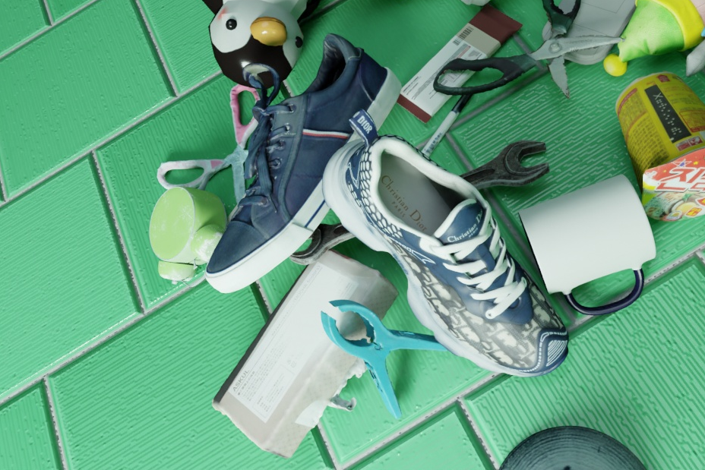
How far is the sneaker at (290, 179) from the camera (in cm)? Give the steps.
Opposite edges: (361, 48), (212, 287)
Real size across the line of sight ≈ 28.0 cm
Apparent size = √((361 − 212)² + (287 − 48)²) = 282 px
Focal length ≈ 700 px
Distance from the camera = focal length × real size / apparent size = 700 × 28.0 / 282 = 69.5 cm
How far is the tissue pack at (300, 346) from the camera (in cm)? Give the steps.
Opposite edges: (375, 269), (255, 444)
Real size across the line of sight ≈ 19.7 cm
Apparent size = √((375 − 255)² + (444 − 269)²) = 212 px
Distance from the camera = focal length × real size / apparent size = 700 × 19.7 / 212 = 65.0 cm
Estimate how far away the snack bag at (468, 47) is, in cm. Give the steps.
Opposite edges: (504, 14), (408, 111)
Real size across the line of sight ≈ 15.2 cm
Apparent size = √((504 − 408)² + (111 − 14)²) = 136 px
Distance from the camera = focal length × real size / apparent size = 700 × 15.2 / 136 = 78.2 cm
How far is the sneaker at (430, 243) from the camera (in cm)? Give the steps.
Opposite edges: (351, 118), (551, 371)
Real size across the line of sight ≈ 26.6 cm
Apparent size = √((551 − 351)² + (371 − 118)²) = 323 px
Distance from the camera = focal length × real size / apparent size = 700 × 26.6 / 323 = 57.6 cm
